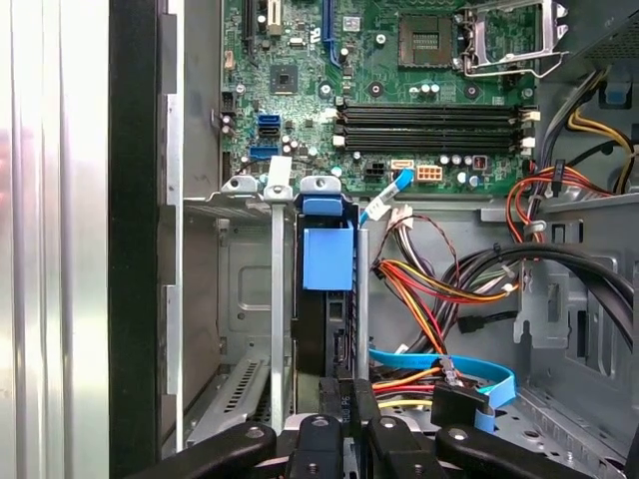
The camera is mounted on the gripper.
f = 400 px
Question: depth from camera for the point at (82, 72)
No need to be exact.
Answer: About 0.33 m.

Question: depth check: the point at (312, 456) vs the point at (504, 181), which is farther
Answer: That would be the point at (504, 181).

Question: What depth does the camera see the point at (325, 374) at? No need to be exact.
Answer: I'd say 0.17 m.

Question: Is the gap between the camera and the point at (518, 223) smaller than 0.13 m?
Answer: no

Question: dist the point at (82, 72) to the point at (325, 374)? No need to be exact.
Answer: Close to 0.32 m.

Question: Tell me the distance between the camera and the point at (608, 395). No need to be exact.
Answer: Estimated at 0.23 m.

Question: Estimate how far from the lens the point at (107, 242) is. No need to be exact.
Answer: Roughly 0.15 m.

